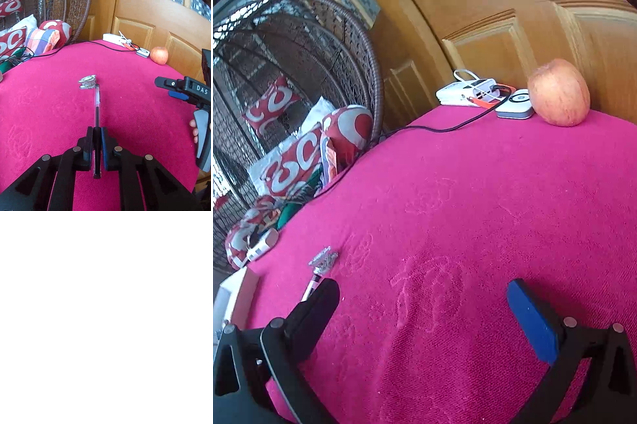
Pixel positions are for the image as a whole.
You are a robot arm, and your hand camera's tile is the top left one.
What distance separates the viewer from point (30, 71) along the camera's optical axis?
0.697ft

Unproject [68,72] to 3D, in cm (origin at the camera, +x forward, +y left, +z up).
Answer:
(22.6, 9.1, 8.3)

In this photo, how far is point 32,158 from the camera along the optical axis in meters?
0.09

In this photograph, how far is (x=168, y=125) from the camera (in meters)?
0.17

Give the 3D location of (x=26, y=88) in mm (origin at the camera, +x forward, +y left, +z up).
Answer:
(171, 177, 40)

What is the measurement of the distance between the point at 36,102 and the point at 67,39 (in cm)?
33.4

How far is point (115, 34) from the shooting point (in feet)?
1.62

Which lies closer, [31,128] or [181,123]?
[31,128]

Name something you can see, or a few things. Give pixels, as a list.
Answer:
- black-and-clear plastic ballpoint pen (97,103)

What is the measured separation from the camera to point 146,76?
0.27 m

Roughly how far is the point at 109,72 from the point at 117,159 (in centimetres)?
22.2

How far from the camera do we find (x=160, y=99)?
0.707ft

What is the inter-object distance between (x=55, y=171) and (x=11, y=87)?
241mm

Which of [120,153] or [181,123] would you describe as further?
[181,123]

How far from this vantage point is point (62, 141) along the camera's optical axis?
0.12 m

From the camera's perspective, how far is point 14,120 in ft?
0.39

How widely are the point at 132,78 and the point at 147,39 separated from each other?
0.34 metres

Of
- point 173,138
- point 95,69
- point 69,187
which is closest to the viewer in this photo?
point 69,187
